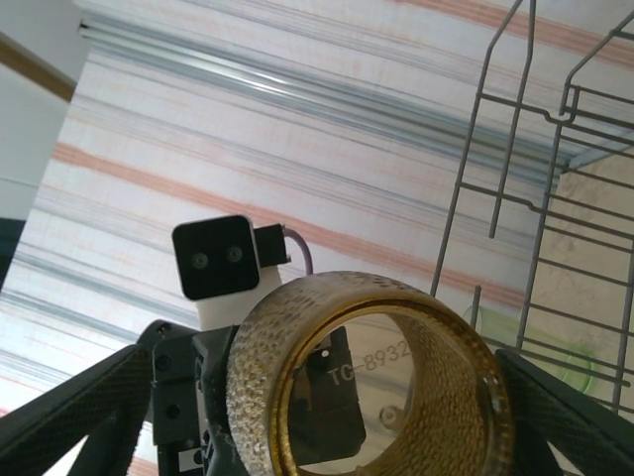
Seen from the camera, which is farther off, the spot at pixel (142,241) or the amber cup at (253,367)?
spot at pixel (142,241)

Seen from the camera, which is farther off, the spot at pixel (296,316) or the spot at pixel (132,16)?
spot at pixel (132,16)

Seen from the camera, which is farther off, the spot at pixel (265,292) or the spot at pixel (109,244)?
spot at pixel (109,244)

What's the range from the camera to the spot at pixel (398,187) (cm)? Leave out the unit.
73.4

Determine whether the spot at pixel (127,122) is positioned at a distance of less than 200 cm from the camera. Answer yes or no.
yes

